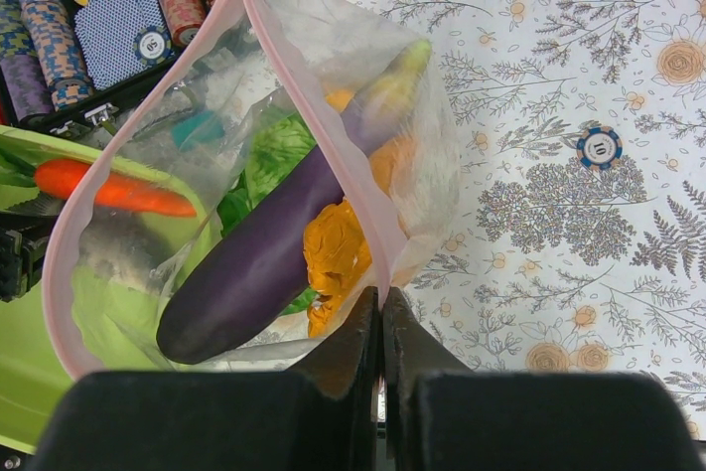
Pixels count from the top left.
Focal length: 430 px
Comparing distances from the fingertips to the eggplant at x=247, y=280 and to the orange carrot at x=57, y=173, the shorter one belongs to the eggplant.
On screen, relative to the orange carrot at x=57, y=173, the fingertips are lower.
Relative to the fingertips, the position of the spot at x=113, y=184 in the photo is higher.
